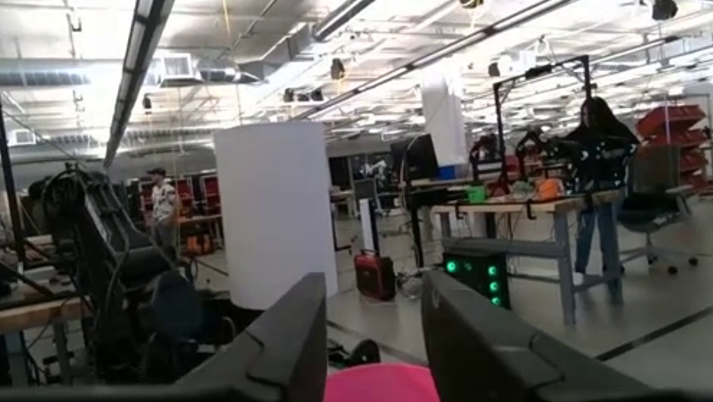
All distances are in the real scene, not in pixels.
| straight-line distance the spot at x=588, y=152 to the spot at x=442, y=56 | 2.25 meters |
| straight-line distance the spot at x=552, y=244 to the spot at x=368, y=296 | 1.84 meters |
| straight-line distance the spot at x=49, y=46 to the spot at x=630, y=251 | 5.75 meters |
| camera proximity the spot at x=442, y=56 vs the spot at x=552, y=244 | the spot at x=552, y=244 |
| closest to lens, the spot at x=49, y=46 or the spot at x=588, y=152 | the spot at x=588, y=152 |
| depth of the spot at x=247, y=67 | 5.41 meters |
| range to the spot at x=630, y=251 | 4.01 meters |
